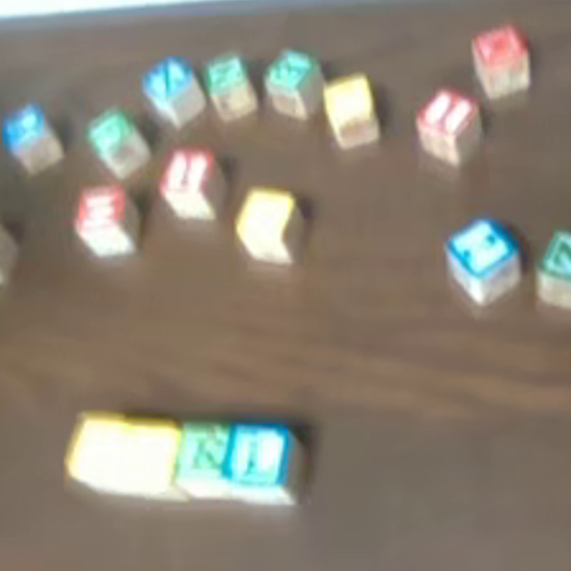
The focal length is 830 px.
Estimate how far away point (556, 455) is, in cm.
41.8
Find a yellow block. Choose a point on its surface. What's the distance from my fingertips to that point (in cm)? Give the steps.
Where the fingertips would meet: at (359, 529), depth ≈ 9.5 cm
Yellow block: at (123, 449), depth ≈ 44.0 cm
Ahead = object depth - fingertip depth = 44.0 - 9.5 = 34.5 cm
Right of the fingertips ≈ -12.7 cm
Down from the fingertips ≈ 8.5 cm
Distance = sqrt(ahead^2 + right^2 + down^2) = sqrt(34.5^2 + (-12.7)^2 + 8.5^2) = 37.7 cm
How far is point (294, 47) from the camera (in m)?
0.638
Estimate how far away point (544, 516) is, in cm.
40.3
